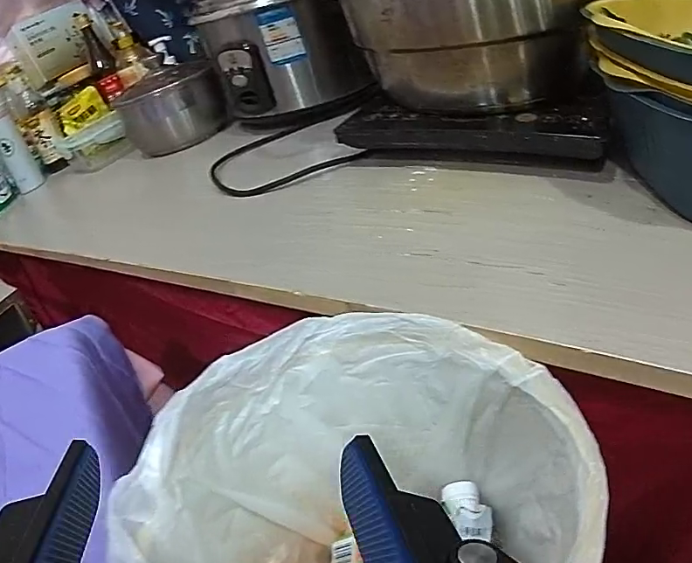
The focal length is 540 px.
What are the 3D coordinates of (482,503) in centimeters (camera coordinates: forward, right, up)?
(36.6, 10.6, -15.7)

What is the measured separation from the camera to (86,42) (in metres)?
0.994

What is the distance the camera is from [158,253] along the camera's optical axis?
516mm

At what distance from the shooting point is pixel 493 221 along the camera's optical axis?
41.7 cm

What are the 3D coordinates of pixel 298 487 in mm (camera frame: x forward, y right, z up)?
(377, -31, -150)

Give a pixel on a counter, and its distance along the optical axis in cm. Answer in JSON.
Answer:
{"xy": [478, 256], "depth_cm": 38.3}

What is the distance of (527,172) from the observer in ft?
1.546

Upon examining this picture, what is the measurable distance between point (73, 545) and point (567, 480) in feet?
0.796

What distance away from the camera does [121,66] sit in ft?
3.302

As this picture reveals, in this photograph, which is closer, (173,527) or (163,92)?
(173,527)

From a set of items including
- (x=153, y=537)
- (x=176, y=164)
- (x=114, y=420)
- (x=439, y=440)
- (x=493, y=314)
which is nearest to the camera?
(x=153, y=537)

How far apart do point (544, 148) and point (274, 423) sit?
31.8 cm

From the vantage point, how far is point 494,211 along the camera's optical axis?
0.429 m

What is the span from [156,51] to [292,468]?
0.991 meters

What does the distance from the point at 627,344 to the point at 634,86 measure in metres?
0.183

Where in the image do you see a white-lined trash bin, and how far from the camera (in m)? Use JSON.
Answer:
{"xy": [548, 405], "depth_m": 0.274}

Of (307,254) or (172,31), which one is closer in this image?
(307,254)

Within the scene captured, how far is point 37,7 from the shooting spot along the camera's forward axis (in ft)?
3.254

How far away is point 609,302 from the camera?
1.020 ft
